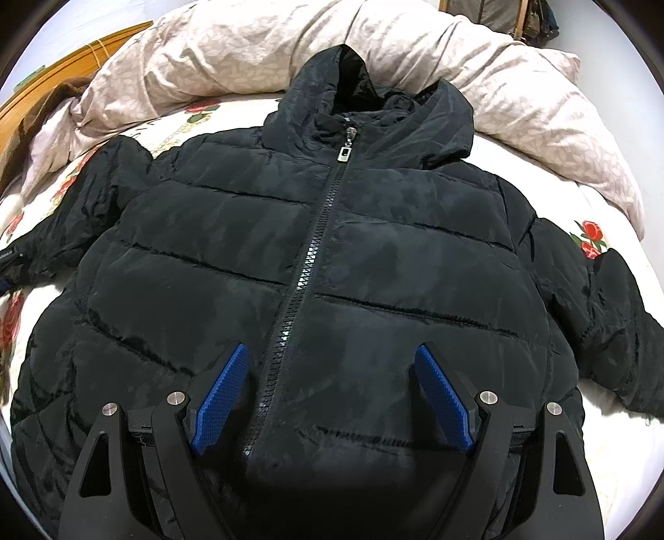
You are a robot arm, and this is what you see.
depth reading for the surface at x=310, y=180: 8.3 inches
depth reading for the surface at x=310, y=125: 10.2 inches
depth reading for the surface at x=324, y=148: 9.6 inches
